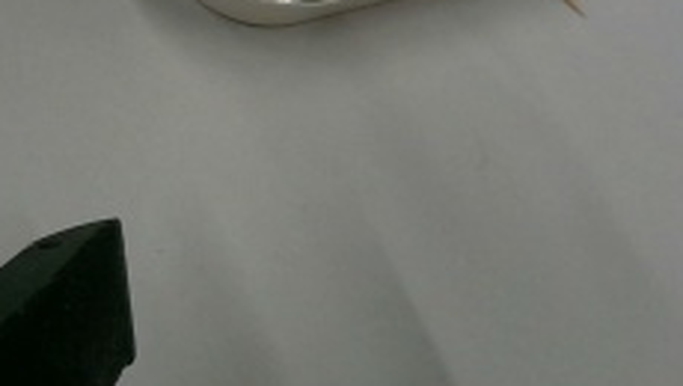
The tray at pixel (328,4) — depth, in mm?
The tray at pixel (328,4) sits about 149 millimetres away.
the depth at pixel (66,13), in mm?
I'd estimate 145 millimetres.
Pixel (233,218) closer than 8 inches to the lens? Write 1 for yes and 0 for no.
1
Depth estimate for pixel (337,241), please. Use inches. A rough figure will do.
Roughly 6 inches.
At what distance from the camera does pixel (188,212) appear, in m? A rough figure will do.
That's 0.14 metres.
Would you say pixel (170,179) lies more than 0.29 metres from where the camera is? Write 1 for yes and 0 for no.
0
